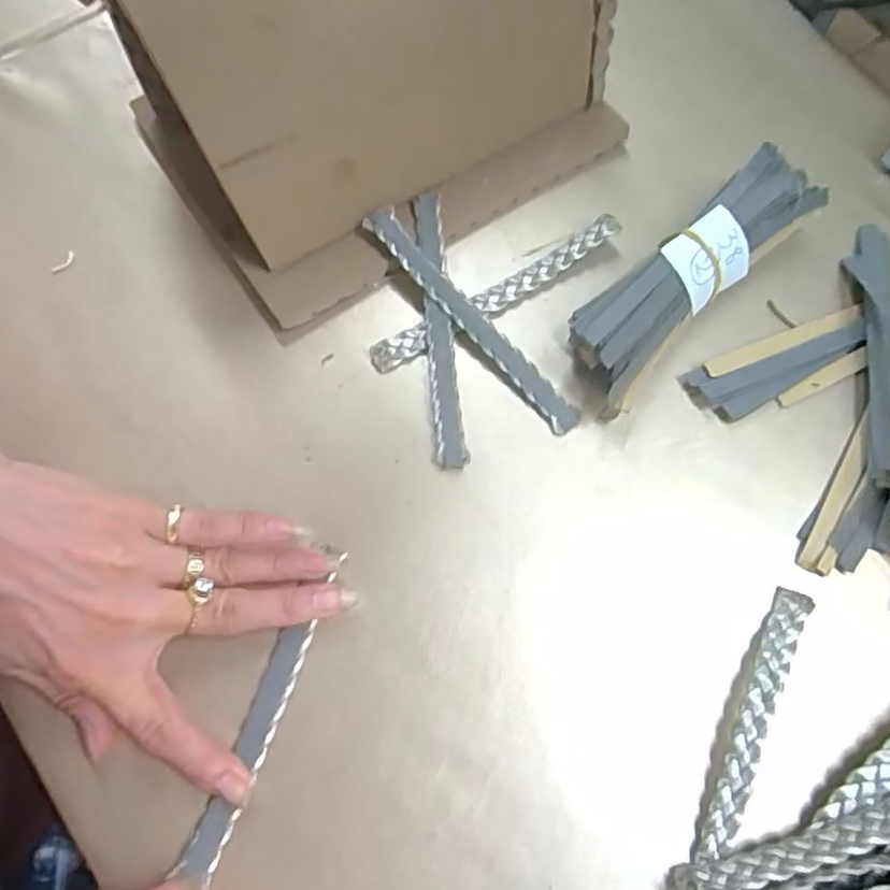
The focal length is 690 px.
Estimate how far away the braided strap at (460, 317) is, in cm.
32.1
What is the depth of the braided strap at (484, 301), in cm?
32.9
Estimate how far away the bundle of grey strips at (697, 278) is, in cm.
31.8
